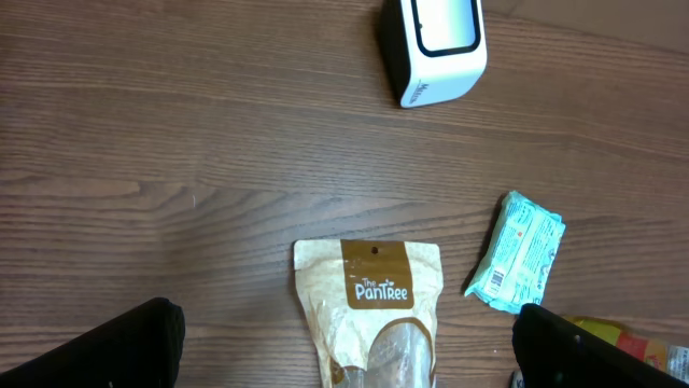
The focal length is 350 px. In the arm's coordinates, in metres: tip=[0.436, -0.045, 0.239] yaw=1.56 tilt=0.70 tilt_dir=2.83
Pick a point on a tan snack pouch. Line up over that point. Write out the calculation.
Tan snack pouch: at (369, 281)
Going straight down, the gripper lands at: (279, 282)
Offset right in the image ≈ 0.078 m
Offset up in the image ≈ 0.003 m
Image right, in the arm's axes = (cos(yaw), sin(yaw)) = (cos(1.56), sin(1.56)) = (0.011, 1.000)
Image up, in the arm's axes = (-sin(yaw), cos(yaw)) = (-1.000, 0.011)
Move = offset right × image right + offset up × image up = 0.078 × (0.011, 1.000) + 0.003 × (-1.000, 0.011) = (-0.002, 0.078) m
Goal = tip + move = (0.436, -0.045) + (-0.002, 0.078) = (0.434, 0.033) m
Distance to move = √((-0.002)² + 0.078²) = 0.078 m
Lined up to begin with (within 0.02 m)? 0.078 ≥ 0.02, so no
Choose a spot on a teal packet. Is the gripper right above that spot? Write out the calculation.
Teal packet: at (510, 278)
Going straight down, the gripper lands at: (279, 282)
Offset right in the image ≈ 0.233 m
Offset up in the image ≈ 0.006 m
Image right, in the arm's axes = (cos(yaw), sin(yaw)) = (cos(1.56), sin(1.56)) = (0.011, 1.000)
Image up, in the arm's axes = (-sin(yaw), cos(yaw)) = (-1.000, 0.011)
Move = offset right × image right + offset up × image up = 0.233 × (0.011, 1.000) + 0.006 × (-1.000, 0.011) = (-0.003, 0.233) m
Goal = tip + move = (0.436, -0.045) + (-0.003, 0.233) = (0.433, 0.188) m
Distance to move = √((-0.003)² + 0.233²) = 0.233 m
Lined up (within 0.02 m)? 0.233 ≥ 0.02, so no
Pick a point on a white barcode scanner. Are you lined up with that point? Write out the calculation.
White barcode scanner: at (432, 36)
Going straight down, the gripper lands at: (279, 282)
Offset right in the image ≈ 0.128 m
Offset up in the image ≈ 0.231 m
Image right, in the arm's axes = (cos(yaw), sin(yaw)) = (cos(1.56), sin(1.56)) = (0.011, 1.000)
Image up, in the arm's axes = (-sin(yaw), cos(yaw)) = (-1.000, 0.011)
Move = offset right × image right + offset up × image up = 0.128 × (0.011, 1.000) + 0.231 × (-1.000, 0.011) = (-0.230, 0.131) m
Goal = tip + move = (0.436, -0.045) + (-0.230, 0.131) = (0.206, 0.086) m
Distance to move = √((-0.230)² + 0.131²) = 0.265 m
Lined up (within 0.02 m)? 0.265 ≥ 0.02, so no
